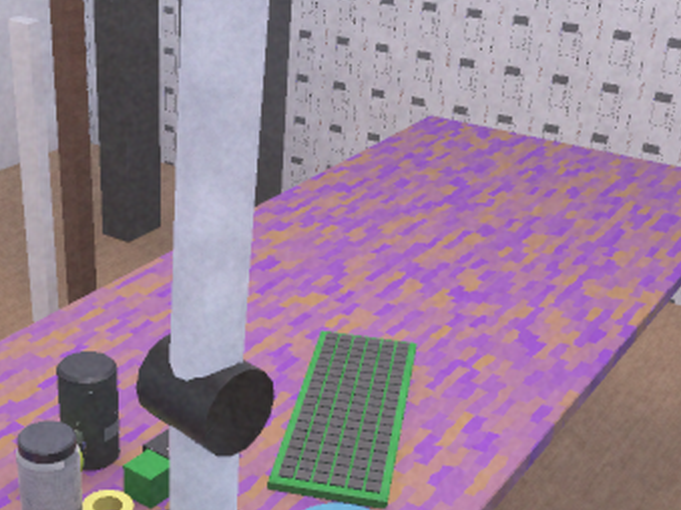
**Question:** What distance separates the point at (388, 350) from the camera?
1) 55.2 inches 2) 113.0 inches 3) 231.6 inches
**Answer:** 1)

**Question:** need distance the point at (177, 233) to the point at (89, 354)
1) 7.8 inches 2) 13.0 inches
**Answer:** 2)

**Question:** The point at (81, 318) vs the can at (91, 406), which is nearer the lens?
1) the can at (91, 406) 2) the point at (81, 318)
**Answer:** 1)

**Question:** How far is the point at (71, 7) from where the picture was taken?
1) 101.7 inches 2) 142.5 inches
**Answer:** 1)

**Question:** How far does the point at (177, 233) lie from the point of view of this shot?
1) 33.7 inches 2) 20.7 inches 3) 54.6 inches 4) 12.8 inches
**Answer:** 1)

